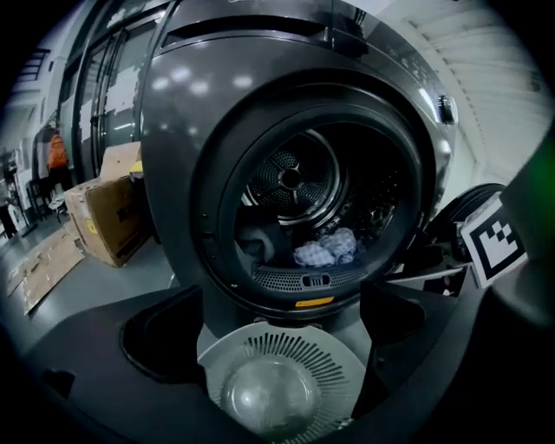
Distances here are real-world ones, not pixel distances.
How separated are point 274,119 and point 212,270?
0.234m

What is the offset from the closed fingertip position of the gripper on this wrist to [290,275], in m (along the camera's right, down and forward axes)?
(0.015, 0.073, 0.188)

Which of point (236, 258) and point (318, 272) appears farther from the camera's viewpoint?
point (318, 272)

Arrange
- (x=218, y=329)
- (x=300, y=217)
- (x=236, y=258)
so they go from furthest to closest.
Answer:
1. (x=300, y=217)
2. (x=218, y=329)
3. (x=236, y=258)

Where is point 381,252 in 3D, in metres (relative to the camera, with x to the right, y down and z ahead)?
(0.268, 0.082, 0.296)

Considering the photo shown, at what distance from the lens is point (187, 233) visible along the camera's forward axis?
15.4 cm

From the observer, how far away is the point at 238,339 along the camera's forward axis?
21.3 centimetres

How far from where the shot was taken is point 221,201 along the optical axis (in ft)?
0.492

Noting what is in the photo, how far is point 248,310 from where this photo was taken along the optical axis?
248mm

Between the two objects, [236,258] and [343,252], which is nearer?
[236,258]

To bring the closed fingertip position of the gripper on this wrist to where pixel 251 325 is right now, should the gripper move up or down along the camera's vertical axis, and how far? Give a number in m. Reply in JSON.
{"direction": "down", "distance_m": 0.151}

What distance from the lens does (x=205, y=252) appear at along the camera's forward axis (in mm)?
181

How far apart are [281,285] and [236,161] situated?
0.260 metres

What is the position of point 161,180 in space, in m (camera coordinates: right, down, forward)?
(-0.141, -0.049, 0.120)

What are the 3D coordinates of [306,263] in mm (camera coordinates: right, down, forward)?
(77, 127, 390)

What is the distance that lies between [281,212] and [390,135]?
1.907 ft

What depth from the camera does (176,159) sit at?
111 millimetres

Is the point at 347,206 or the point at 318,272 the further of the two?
the point at 347,206

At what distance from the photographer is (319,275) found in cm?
31.0

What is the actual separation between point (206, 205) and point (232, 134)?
0.288ft

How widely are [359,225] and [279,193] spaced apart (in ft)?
1.303

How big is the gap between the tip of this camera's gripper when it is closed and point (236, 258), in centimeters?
11.9

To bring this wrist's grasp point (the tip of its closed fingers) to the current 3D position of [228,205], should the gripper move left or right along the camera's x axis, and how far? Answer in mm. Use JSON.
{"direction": "left", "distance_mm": 73}

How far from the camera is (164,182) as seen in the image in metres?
0.121

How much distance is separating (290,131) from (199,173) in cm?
10.8

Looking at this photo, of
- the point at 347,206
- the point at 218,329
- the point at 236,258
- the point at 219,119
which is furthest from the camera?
the point at 347,206

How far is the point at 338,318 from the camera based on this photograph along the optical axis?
0.468 meters
